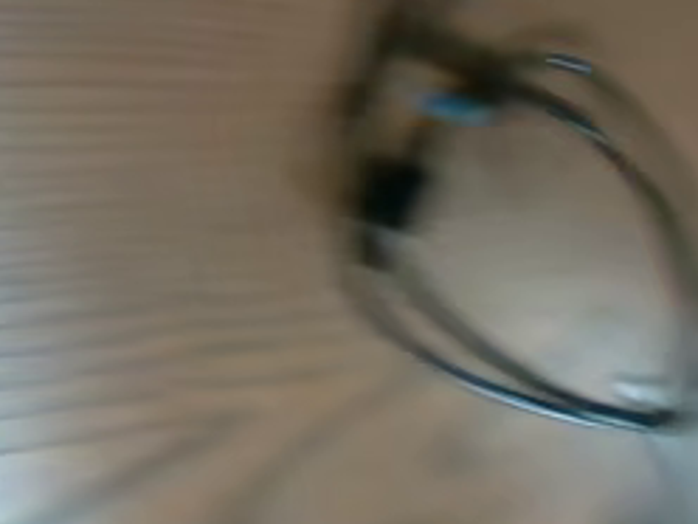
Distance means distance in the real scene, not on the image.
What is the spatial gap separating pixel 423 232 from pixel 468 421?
93 mm

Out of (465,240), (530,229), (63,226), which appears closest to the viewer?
(63,226)

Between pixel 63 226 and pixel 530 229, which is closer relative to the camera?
pixel 63 226

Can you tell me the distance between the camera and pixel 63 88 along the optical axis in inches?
7.82

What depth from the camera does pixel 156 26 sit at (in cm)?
20.6

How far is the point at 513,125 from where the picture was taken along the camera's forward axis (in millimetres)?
297

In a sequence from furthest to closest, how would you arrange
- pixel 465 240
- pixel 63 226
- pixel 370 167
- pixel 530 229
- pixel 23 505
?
pixel 530 229
pixel 465 240
pixel 370 167
pixel 23 505
pixel 63 226

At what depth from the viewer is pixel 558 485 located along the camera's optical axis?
41.4cm

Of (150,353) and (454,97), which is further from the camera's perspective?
(454,97)

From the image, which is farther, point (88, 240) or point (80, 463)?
point (80, 463)

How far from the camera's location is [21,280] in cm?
21.0

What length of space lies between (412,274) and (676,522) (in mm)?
322

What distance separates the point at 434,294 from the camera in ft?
0.999

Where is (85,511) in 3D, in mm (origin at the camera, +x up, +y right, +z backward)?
(-67, -71, -247)

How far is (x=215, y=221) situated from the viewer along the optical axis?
23.7 centimetres

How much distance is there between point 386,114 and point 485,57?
4.0 cm

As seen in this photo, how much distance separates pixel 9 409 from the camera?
0.724ft

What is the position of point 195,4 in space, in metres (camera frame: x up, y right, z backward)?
(0.059, -0.035, -0.210)

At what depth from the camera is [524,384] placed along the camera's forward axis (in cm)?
36.1

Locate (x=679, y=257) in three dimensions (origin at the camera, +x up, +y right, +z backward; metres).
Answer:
(0.002, 0.147, -0.402)

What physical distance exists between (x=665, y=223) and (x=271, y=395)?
19.8 cm

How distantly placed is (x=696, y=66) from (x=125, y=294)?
24.1cm

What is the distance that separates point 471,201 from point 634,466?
0.744 ft
